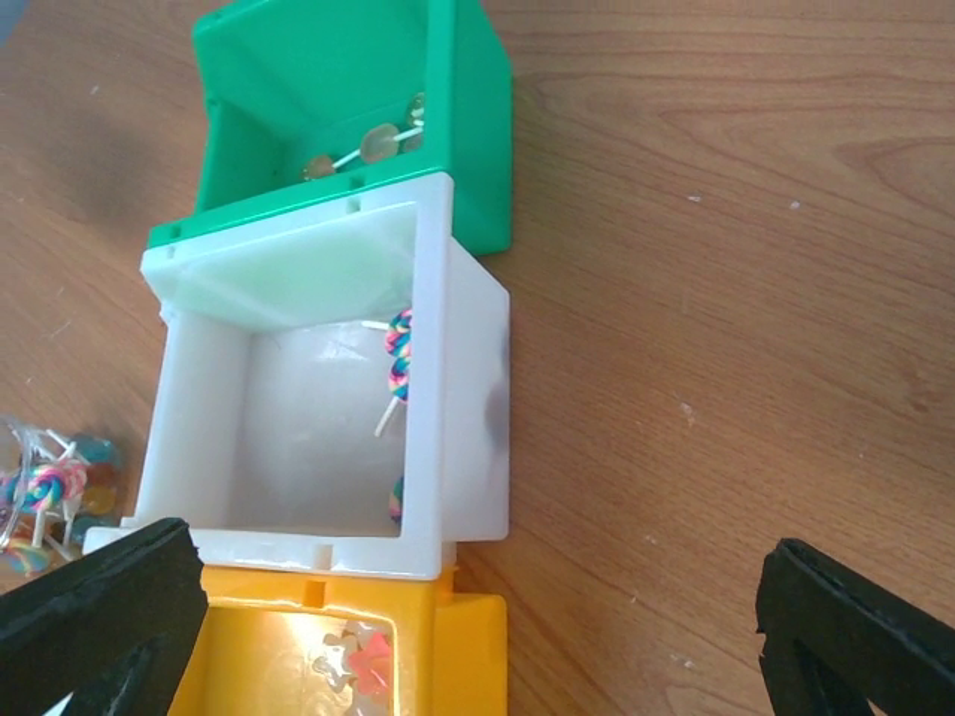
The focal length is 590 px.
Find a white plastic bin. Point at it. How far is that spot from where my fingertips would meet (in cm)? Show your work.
Where the fingertips would meet: pixel (484, 564), depth ≈ 9.5 cm
White plastic bin: pixel (263, 454), depth ≈ 28.2 cm
Ahead = object depth - fingertip depth = 28.2 - 9.5 = 18.7 cm
Right of the fingertips ≈ -10.5 cm
Down from the fingertips ≈ 1.3 cm
Distance = sqrt(ahead^2 + right^2 + down^2) = sqrt(18.7^2 + (-10.5)^2 + 1.3^2) = 21.5 cm
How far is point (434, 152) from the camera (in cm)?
18.8
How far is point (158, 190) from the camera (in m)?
0.390
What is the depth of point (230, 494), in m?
0.282
